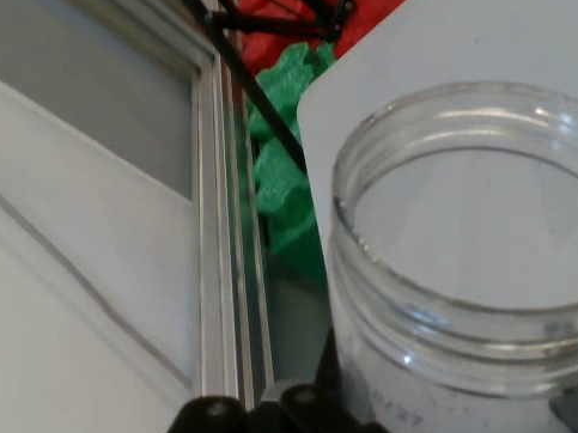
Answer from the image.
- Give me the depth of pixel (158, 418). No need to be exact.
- 26in
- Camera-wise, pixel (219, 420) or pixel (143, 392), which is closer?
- Pixel (219, 420)
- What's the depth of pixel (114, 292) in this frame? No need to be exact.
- 28in
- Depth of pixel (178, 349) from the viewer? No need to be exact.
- 28in
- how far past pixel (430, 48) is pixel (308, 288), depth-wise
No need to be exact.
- 13in
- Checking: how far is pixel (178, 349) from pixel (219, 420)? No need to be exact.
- 24in
